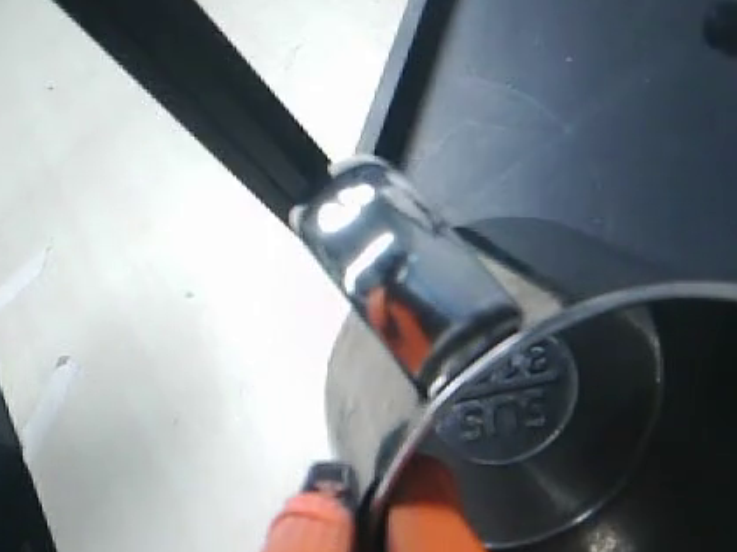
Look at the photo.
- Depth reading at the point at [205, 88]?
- 193 mm
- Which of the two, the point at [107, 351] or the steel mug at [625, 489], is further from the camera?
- the point at [107, 351]
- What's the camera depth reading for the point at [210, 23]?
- 190 mm
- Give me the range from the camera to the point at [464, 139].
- 282 mm
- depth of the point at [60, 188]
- 662 mm
